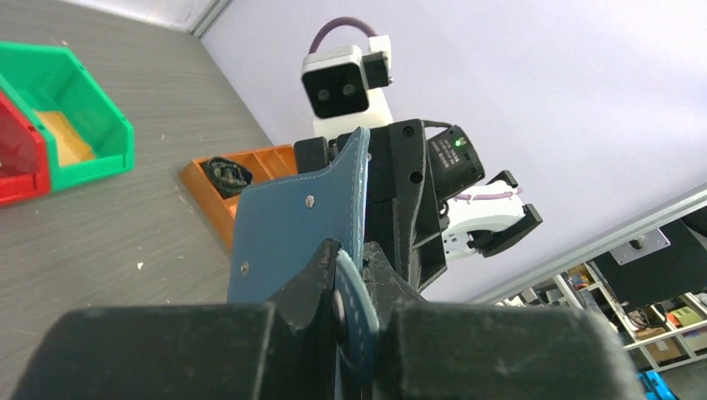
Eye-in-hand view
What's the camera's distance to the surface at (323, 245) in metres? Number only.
0.132
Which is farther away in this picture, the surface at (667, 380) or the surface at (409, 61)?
surface at (667, 380)
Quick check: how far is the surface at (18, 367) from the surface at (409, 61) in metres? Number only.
0.826
